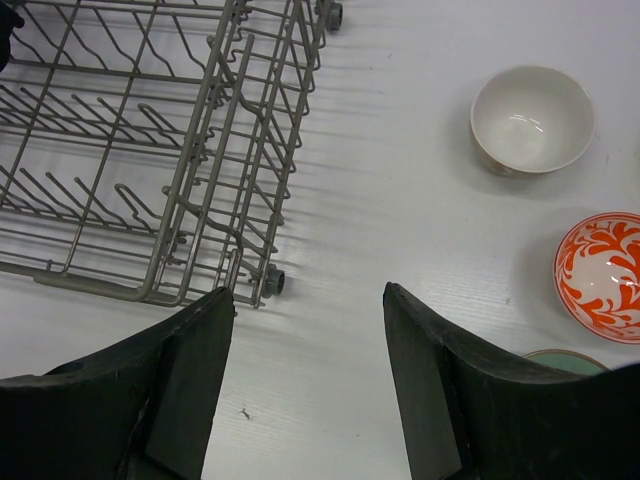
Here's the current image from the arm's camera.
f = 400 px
From the lens, pixel (552, 434) is about 4.7 cm away.
Of pixel (109, 185) and the orange bowl near (602, 275), the more distant from the viewpoint is pixel (109, 185).
Seen from the camera, of pixel (199, 385) and pixel (213, 16) the further one is pixel (213, 16).
Given pixel (592, 272) and pixel (32, 31), the farther one from the lens is pixel (32, 31).
The distance from the camera to pixel (250, 101) is 45.3 cm.
